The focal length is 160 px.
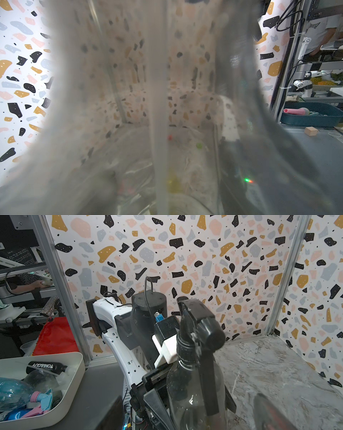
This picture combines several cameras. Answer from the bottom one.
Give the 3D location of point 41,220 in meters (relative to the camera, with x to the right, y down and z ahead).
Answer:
(-0.386, -0.286, 0.518)

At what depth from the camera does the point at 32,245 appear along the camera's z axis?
66.5cm

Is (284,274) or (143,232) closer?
(143,232)

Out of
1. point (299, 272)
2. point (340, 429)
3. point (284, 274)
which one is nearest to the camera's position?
point (340, 429)

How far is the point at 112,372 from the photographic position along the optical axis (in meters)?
0.752

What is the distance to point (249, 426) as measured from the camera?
551mm

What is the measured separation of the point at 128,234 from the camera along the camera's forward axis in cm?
60.8

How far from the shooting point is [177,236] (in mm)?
637

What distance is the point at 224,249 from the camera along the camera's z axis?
692 mm

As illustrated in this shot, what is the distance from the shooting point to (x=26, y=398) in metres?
0.597

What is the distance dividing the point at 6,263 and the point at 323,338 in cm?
129.3

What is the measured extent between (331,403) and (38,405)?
1.031m

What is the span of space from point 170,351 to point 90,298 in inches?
24.13

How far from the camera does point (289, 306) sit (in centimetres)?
81.1

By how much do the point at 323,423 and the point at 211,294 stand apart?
0.618m

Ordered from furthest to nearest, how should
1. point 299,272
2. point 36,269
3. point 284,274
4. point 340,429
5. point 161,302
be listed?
1. point 284,274
2. point 299,272
3. point 36,269
4. point 340,429
5. point 161,302

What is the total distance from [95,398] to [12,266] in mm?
545

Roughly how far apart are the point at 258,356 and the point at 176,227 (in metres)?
0.677

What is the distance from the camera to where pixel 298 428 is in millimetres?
532

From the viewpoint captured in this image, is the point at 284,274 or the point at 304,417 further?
the point at 284,274

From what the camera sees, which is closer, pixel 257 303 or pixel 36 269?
pixel 36 269

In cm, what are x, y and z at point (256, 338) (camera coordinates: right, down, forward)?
(49.7, 8.5, 90.3)

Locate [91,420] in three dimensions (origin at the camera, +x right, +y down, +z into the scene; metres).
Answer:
(-0.262, 0.301, 0.605)
